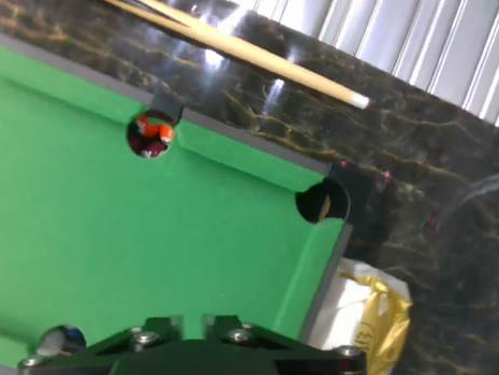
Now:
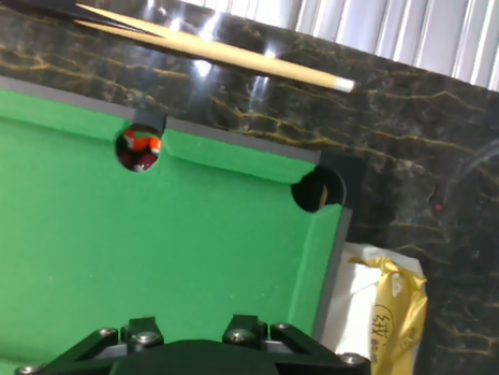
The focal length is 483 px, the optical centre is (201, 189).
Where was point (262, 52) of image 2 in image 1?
[284, 56]
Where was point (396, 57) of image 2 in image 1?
[412, 81]
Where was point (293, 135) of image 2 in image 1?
[302, 143]
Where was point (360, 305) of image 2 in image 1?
[344, 320]
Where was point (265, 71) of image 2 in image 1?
[284, 75]
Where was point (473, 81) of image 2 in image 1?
[482, 115]
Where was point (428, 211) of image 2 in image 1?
[422, 236]
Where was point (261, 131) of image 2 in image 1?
[271, 134]
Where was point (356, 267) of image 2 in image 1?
[347, 282]
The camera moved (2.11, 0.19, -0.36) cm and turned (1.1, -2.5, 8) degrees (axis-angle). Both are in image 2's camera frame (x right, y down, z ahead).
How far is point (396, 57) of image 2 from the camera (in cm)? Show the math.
In image 1: (412, 81)
Lens distortion: small
Corrected for the turn = (412, 81) rotated by (-1.1, 2.5, -8) degrees = (420, 58)
Disparity in x = 420 - 396 = 24 px
Pixels from centre = 420 - 201 = 219 px
Depth = (focal length * move right - pixels from centre * move ahead) / disparity = (483 * 2.11 - 219 * (-0.36)) / 24 = (1019.13 - (-78.84)) / 24 = 1097.97 / 24 = 45.7 cm
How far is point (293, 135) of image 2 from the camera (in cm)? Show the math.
In image 1: (302, 143)
Lens distortion: small
Corrected for the turn = (302, 143) rotated by (-1.1, 2.5, -8) degrees = (317, 137)
Disparity in x = 317 - 293 = 24 px
Pixels from centre = 317 - 201 = 116 px
Depth = (focal length * move right - pixels from centre * move ahead) / disparity = (483 * 2.11 - 116 * (-0.36)) / 24 = (1019.13 - (-41.76)) / 24 = 1060.89 / 24 = 44.2 cm
